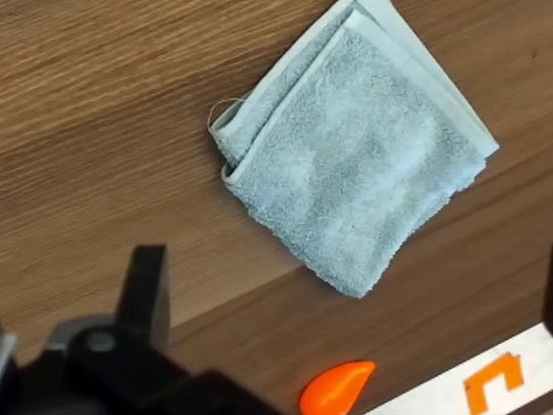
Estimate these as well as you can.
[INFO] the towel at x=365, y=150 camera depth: 53.6cm
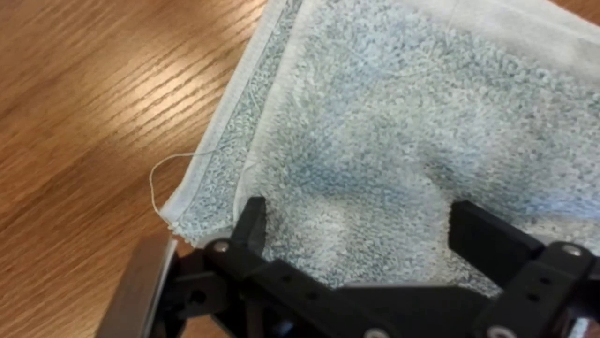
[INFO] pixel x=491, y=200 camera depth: 15.2cm
